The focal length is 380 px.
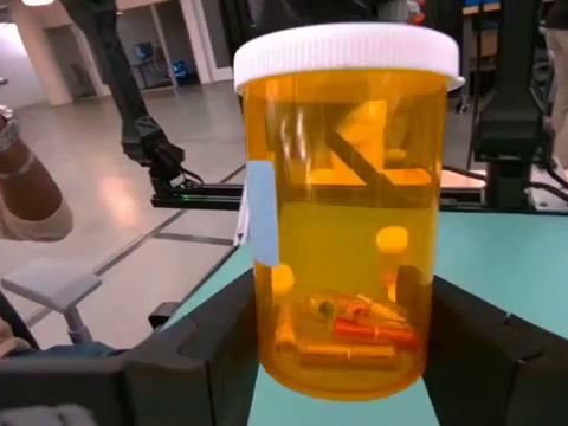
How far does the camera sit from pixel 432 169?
76 mm

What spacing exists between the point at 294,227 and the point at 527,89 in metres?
0.48

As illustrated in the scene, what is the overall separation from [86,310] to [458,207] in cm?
199.5

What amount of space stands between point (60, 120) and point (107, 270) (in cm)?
422.4

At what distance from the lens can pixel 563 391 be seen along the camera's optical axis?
0.05 meters

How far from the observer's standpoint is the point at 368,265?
0.08m

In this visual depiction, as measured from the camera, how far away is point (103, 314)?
1941 mm

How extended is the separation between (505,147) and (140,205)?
305.2cm

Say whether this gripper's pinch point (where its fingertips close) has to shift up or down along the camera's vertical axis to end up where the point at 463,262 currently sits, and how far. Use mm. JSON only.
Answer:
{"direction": "down", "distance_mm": 39}

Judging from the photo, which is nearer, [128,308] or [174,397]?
[174,397]

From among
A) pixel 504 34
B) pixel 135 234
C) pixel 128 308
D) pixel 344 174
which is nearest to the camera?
pixel 344 174

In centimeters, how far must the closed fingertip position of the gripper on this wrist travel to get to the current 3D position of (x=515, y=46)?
45.5

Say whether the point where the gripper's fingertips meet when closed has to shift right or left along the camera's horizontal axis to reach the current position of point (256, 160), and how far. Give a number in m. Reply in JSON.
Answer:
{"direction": "left", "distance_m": 0.019}

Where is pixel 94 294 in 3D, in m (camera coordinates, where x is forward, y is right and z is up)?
(2.125, -1.045, -0.447)

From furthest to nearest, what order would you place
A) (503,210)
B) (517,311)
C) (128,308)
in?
(128,308)
(503,210)
(517,311)

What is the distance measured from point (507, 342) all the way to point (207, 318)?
0.172 feet

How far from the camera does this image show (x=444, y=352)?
7.8cm

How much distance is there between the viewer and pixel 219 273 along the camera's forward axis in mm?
520

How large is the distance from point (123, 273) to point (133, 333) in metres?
0.58

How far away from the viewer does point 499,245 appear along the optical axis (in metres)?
0.46

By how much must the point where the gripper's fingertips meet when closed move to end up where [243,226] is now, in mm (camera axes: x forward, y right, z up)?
(498, -78, -2)

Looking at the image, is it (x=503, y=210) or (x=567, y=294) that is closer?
(x=567, y=294)

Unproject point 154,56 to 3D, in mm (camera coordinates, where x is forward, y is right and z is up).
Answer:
(5472, -1838, 2229)

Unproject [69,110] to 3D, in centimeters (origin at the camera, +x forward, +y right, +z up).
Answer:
(572.7, -317.9, 151.7)

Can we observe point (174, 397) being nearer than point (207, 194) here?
Yes

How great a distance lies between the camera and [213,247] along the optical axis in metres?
2.32

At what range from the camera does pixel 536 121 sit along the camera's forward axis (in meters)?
0.44
